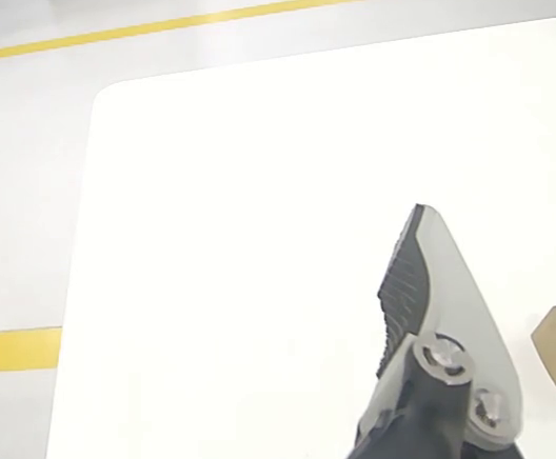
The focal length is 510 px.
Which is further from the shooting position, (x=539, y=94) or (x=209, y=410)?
(x=539, y=94)

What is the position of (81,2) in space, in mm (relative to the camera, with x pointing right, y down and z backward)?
(-924, -1094, -2217)

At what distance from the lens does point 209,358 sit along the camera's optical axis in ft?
1.002

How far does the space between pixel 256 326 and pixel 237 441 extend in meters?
0.068

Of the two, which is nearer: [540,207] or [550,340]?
[550,340]

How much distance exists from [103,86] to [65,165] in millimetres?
431

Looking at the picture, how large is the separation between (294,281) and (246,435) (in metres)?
0.101

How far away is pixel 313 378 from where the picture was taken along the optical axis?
30.0 cm

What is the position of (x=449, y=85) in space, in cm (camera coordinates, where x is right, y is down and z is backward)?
(14.8, -12.6, -46.8)

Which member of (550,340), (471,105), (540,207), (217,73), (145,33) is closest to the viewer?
(550,340)

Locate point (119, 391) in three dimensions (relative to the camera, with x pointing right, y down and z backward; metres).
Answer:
(-0.092, 0.096, -0.291)

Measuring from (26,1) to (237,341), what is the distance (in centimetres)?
262.7

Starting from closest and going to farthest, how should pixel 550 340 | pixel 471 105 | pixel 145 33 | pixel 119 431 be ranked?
pixel 119 431 < pixel 550 340 < pixel 471 105 < pixel 145 33

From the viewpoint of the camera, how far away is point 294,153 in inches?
16.37

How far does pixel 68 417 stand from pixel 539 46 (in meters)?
0.505

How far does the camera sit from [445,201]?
38.2cm

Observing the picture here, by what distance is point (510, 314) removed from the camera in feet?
1.074

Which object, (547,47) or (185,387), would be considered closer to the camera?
(185,387)

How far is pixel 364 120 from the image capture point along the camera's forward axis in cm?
44.0

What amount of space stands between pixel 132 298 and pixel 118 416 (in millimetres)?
77

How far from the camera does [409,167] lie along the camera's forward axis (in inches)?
15.91

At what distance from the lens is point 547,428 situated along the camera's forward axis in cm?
28.7

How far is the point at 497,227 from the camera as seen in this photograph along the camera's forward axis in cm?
36.7
